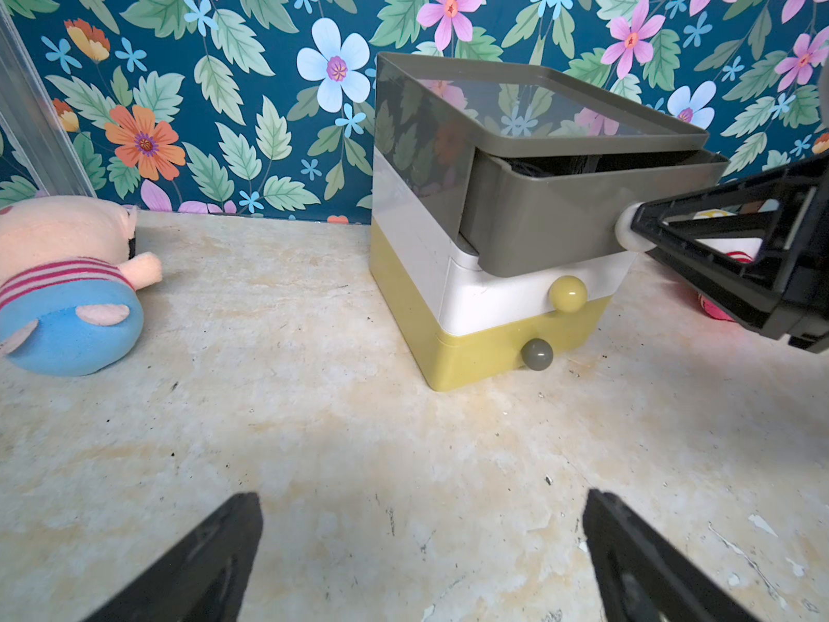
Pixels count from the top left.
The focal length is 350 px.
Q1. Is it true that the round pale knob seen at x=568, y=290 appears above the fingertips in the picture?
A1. Yes.

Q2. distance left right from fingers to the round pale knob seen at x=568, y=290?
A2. Right by 0.115 m.

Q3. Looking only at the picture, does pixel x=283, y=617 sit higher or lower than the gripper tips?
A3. Lower.

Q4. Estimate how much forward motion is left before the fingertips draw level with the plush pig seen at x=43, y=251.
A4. 0.206 m.

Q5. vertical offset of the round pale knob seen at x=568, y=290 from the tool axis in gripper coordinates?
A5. Down by 0.026 m.

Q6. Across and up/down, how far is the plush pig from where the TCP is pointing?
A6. Left by 0.308 m, up by 0.004 m.

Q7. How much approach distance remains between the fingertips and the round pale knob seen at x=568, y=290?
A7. 0.202 m.

